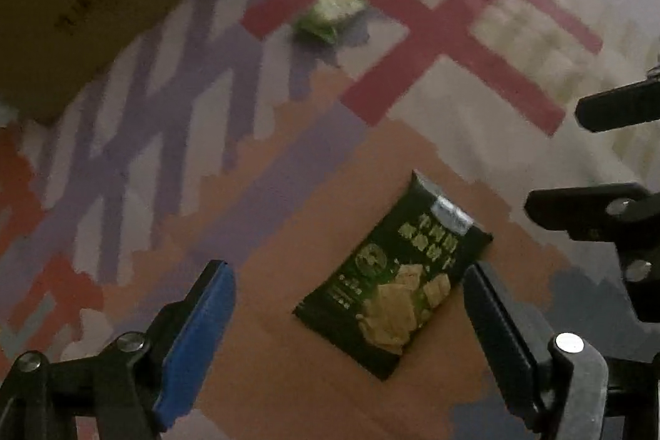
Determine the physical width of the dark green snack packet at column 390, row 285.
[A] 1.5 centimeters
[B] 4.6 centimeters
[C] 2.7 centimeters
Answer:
[B]
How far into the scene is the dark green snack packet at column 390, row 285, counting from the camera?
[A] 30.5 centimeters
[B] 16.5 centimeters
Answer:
[B]
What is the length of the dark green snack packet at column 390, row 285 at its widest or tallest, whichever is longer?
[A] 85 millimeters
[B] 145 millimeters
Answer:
[A]
